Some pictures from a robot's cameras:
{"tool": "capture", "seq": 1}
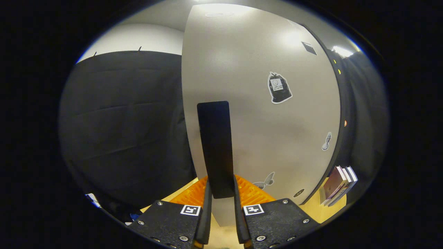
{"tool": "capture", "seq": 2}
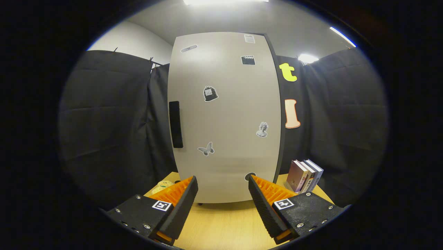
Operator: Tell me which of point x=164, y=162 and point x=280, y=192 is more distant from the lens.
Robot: point x=164, y=162
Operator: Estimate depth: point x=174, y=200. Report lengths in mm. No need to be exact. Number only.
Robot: 81
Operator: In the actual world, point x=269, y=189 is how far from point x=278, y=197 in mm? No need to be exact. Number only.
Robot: 21
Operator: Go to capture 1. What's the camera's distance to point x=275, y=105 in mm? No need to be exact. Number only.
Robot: 151
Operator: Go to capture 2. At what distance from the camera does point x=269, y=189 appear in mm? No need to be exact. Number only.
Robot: 101
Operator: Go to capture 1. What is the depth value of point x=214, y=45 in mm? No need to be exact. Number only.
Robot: 124
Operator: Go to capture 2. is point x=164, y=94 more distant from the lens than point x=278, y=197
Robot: yep
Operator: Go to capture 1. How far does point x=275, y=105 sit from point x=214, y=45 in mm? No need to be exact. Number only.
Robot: 139
